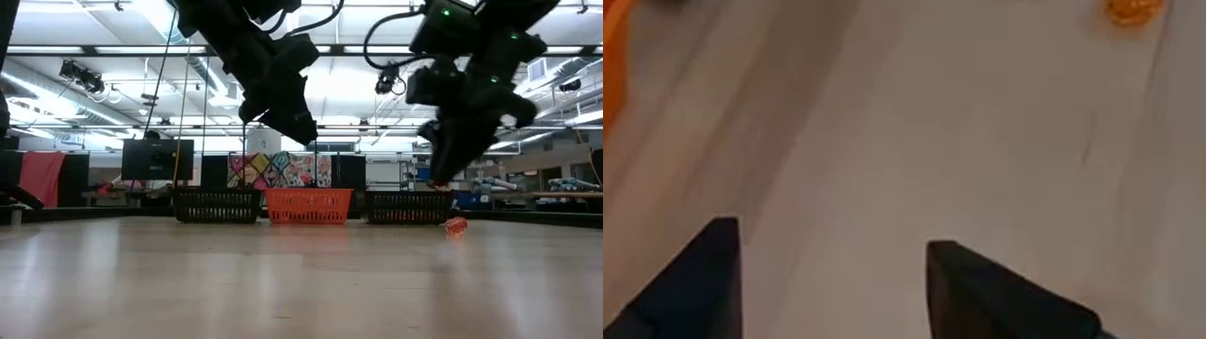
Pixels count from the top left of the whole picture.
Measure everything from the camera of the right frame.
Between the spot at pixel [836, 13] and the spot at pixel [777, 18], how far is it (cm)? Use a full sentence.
The segment joining the spot at pixel [777, 18] and the spot at pixel [836, 13] has a length of 2 cm.
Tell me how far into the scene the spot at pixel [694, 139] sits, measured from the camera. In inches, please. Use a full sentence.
The estimated depth of the spot at pixel [694, 139] from the camera is 9 in.
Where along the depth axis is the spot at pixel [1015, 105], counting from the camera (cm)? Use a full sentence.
Measured from the camera, the spot at pixel [1015, 105] is 26 cm away.
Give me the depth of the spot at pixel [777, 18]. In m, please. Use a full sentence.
The spot at pixel [777, 18] has a depth from the camera of 0.26 m.
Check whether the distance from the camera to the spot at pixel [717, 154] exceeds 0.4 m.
no
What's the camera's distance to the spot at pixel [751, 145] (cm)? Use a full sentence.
In camera coordinates, the spot at pixel [751, 145] has a depth of 24 cm.
